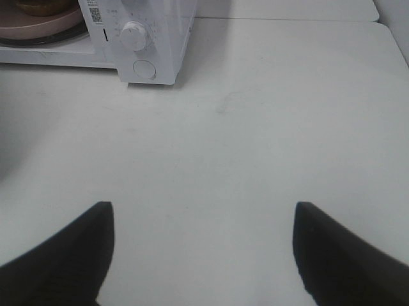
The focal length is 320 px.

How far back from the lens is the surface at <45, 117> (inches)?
20.0 inches.

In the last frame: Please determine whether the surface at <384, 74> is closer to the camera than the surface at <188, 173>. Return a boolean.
False

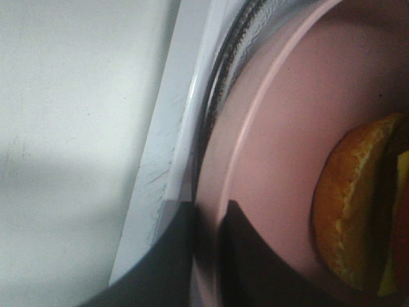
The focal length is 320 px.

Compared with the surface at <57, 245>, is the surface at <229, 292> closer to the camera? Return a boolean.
True

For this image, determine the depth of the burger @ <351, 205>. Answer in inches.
6.2 inches.

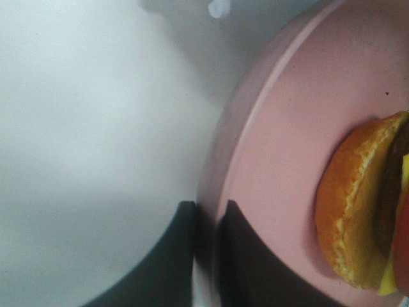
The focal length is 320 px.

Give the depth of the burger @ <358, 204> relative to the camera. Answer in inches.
5.9 inches.

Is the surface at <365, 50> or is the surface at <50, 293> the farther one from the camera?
The surface at <50, 293>.

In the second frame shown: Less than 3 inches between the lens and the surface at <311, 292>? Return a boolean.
True

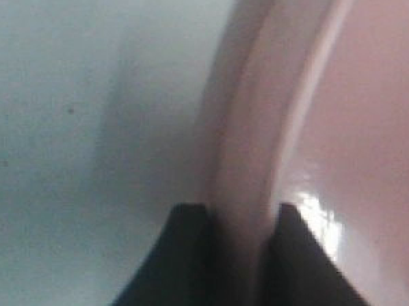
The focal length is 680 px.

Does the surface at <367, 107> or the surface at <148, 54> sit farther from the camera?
The surface at <367, 107>.

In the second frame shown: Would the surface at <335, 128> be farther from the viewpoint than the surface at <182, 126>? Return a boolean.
True

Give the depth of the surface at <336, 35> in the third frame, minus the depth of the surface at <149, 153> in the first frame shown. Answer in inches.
-12.4 inches.

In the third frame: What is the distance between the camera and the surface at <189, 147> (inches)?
9.4 inches.

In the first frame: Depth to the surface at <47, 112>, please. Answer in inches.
20.3 inches.

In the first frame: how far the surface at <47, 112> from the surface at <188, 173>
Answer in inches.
10.4 inches.

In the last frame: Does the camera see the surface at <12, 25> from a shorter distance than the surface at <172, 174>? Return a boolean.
True

